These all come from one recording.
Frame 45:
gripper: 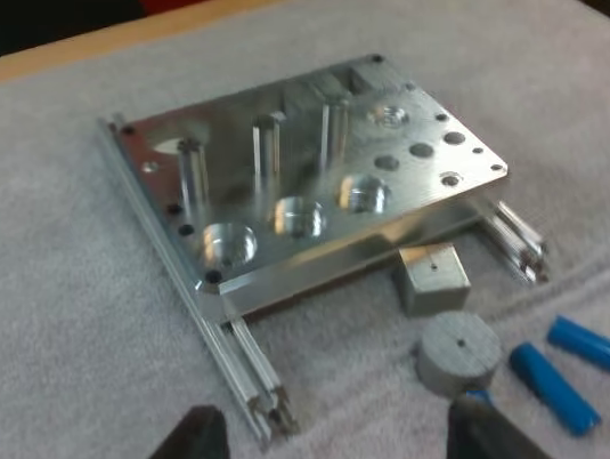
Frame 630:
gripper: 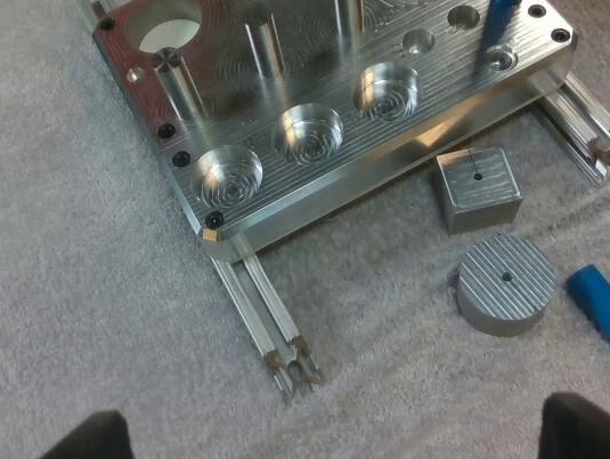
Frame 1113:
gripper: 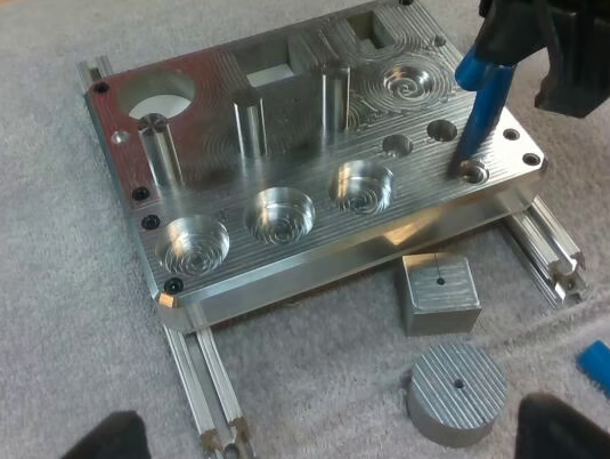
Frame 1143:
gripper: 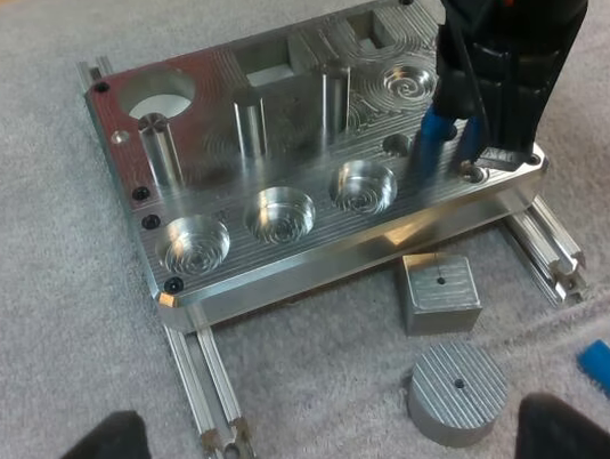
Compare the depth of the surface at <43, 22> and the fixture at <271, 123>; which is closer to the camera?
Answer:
fixture at <271, 123>
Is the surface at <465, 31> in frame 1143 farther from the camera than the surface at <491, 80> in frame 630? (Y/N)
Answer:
N
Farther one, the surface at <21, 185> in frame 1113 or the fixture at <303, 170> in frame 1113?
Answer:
surface at <21, 185> in frame 1113
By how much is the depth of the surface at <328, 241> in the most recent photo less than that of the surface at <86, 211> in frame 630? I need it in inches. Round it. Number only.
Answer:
3
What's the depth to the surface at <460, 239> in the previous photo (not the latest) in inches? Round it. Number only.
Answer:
18
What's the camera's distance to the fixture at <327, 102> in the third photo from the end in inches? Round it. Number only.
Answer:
16
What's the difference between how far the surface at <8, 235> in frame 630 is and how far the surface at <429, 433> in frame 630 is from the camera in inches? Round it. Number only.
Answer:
3
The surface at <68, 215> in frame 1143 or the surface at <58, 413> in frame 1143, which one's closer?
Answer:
surface at <58, 413> in frame 1143
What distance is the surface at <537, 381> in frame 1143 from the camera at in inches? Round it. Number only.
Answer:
16
